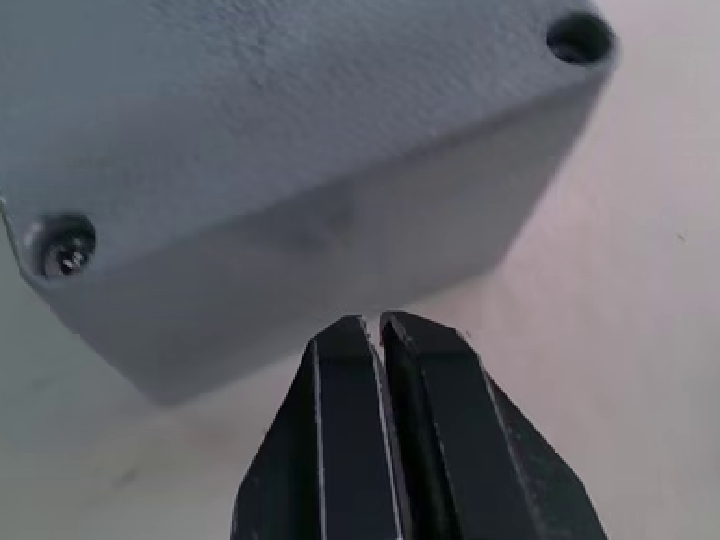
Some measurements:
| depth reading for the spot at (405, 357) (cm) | 8.3 |
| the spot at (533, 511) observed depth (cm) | 6.1 |
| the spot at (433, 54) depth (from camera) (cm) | 8.7 |
